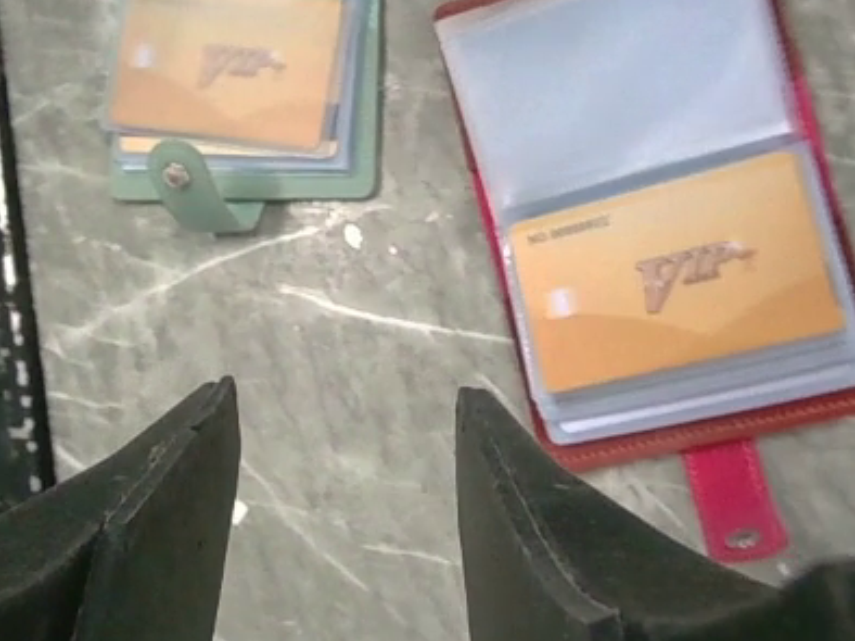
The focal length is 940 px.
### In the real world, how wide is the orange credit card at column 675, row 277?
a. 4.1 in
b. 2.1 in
b.

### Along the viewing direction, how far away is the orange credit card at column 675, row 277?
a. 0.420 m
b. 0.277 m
b.

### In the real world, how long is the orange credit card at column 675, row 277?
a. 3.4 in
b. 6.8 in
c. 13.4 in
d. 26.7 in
a.

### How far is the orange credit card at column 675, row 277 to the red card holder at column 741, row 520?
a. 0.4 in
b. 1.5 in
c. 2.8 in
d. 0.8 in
c.

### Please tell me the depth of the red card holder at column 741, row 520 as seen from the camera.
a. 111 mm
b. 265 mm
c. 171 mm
b.

